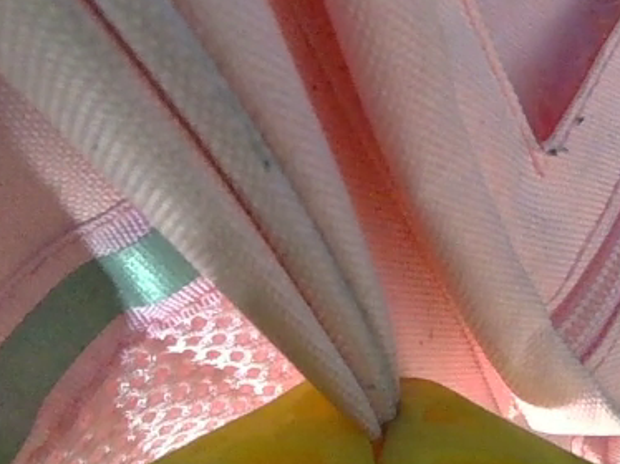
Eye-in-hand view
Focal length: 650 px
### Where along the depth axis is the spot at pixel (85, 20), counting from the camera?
60 mm

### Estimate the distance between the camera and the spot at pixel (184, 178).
67 mm

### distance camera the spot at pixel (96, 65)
62 mm

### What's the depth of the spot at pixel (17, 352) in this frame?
100 mm

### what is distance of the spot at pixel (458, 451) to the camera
71 mm

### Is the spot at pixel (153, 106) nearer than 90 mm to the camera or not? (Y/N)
Y

